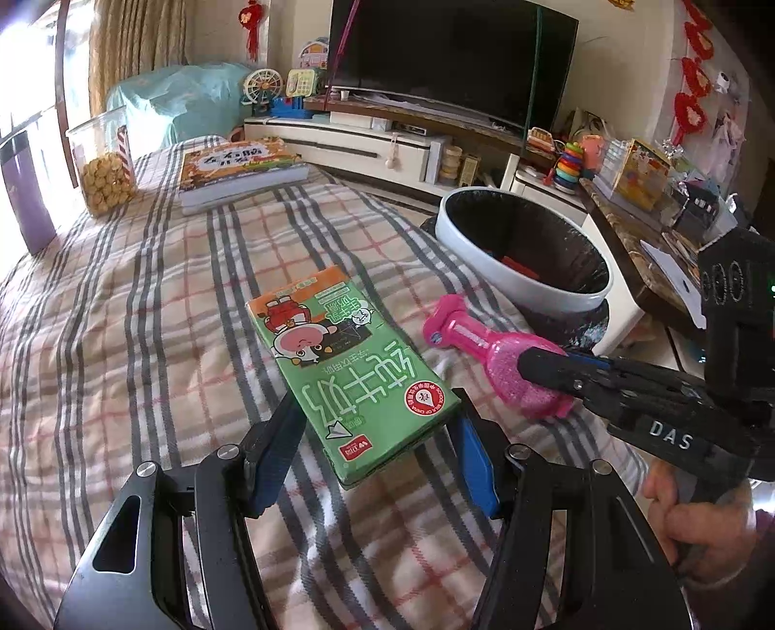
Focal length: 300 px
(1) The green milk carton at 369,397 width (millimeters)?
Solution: 43 mm
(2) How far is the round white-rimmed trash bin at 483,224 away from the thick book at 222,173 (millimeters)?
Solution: 325 mm
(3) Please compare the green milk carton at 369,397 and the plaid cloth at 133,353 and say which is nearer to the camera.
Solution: The green milk carton
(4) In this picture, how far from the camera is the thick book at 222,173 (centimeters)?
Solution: 29.1 cm
